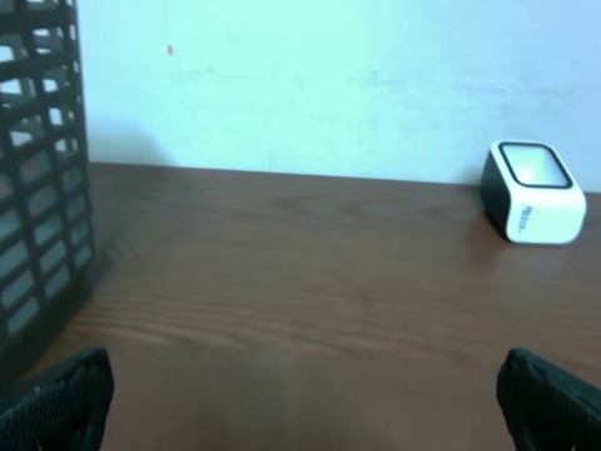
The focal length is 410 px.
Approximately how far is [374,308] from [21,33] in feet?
1.085

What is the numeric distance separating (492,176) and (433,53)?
0.176 m

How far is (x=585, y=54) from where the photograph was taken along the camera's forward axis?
20.34 inches

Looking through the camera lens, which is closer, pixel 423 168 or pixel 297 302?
pixel 297 302

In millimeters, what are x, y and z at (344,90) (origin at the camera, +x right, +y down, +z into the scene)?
(61, -183, 554)

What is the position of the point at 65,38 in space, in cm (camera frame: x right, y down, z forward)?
(-16.8, -13.4, 29.0)

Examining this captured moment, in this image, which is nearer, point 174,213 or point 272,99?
point 174,213

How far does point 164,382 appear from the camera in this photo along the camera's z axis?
0.294 meters

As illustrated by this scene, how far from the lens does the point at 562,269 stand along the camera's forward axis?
1.426ft

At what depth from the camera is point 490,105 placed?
21.83 inches

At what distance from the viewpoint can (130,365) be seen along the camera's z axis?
306 mm

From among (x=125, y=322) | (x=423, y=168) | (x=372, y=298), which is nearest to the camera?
(x=125, y=322)

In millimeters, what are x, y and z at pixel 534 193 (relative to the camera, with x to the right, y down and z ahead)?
(261, -36, 450)

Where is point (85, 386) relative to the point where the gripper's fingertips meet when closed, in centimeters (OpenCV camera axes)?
(-4.7, 0.1, -0.6)

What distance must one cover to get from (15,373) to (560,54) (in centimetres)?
67.0

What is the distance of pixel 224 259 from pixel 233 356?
13.2cm

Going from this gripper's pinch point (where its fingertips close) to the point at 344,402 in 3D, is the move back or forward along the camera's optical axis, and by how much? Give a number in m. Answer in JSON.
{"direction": "forward", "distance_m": 0.189}

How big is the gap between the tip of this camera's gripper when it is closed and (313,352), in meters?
0.238

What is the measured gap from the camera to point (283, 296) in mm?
381

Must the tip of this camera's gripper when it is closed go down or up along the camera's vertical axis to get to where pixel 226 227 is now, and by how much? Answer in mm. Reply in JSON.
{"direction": "up", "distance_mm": 32}

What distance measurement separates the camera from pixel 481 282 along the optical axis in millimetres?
410

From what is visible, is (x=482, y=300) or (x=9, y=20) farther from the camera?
(x=482, y=300)

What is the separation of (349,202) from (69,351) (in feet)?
1.198

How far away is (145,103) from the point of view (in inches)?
22.79

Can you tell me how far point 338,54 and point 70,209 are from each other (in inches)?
14.74

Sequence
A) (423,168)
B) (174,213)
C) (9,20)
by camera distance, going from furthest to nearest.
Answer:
(423,168), (174,213), (9,20)

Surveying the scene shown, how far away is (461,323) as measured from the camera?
35.8 cm
